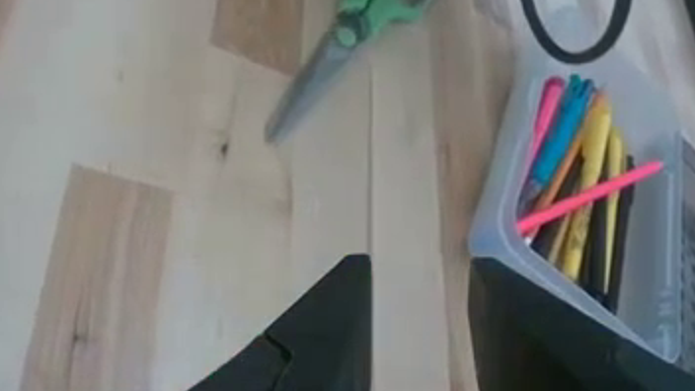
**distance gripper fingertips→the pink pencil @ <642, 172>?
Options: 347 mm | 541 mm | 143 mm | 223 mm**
347 mm

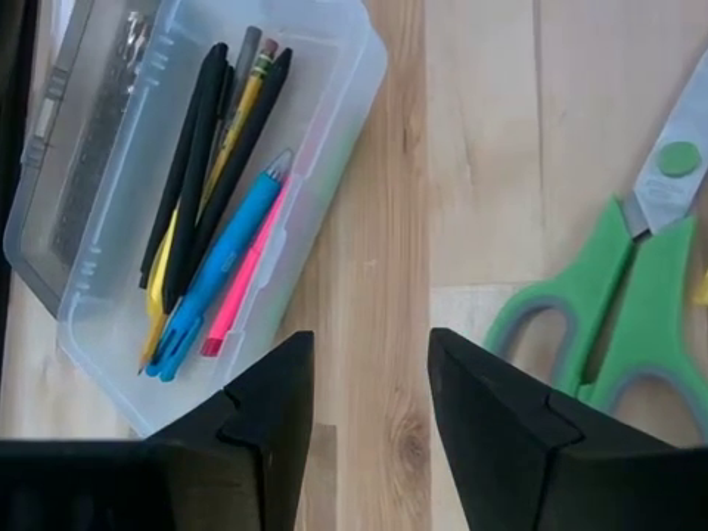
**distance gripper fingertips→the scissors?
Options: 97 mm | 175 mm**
97 mm

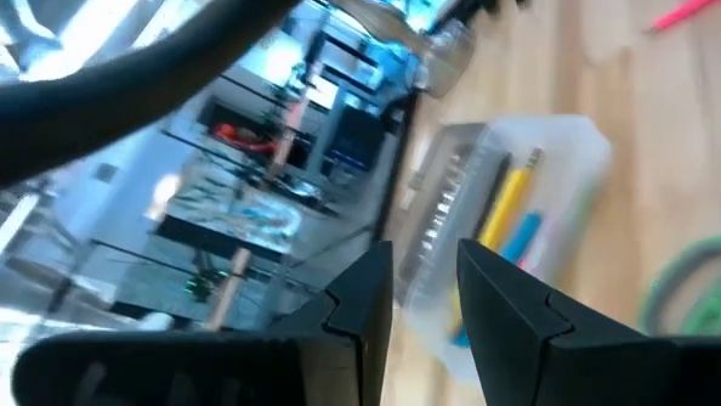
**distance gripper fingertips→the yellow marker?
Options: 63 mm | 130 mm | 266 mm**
266 mm

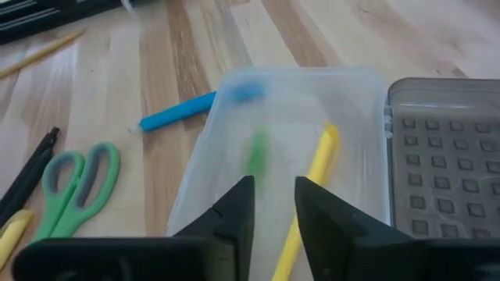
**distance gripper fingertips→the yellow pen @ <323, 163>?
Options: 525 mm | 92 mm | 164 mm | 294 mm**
92 mm

